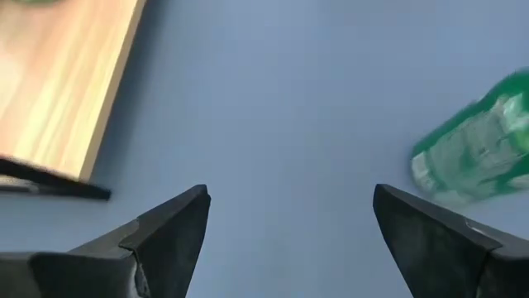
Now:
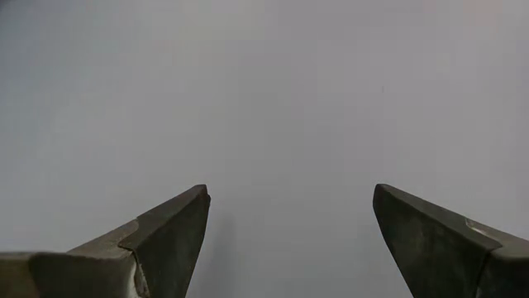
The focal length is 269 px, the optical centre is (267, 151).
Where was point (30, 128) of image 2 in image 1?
hidden
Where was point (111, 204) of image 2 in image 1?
[241, 279]
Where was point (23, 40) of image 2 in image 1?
[157, 168]
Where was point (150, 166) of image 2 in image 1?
[259, 251]
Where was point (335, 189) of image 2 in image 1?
[378, 253]
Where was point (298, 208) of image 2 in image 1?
[356, 268]
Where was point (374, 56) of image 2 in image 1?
[394, 143]
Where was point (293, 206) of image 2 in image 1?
[352, 267]
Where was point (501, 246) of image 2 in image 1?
on the gripper
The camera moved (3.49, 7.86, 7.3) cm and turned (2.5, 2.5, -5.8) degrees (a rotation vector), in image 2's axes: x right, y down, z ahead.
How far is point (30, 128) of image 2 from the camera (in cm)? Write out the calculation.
Match in image 1: hidden, so can't triangulate
Depth by eye ≈ 13.6 cm
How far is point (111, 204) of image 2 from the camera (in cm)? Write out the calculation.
Match in image 1: (241, 279)
Lens distortion: small
Without the rotation = (241, 279) rotated by (-2.5, -2.5, 5.8) degrees = (215, 291)
Disparity in x = 215 - 111 = 104 px
Pixels from centre = 215 - 267 = -52 px
Depth = (focal length * move right - pixels from centre * move ahead) / disparity = (269 * 3.49 - (-52) * 7.3) / 104 = (938.81 - (-379.6)) / 104 = 1318.41 / 104 = 12.7 cm
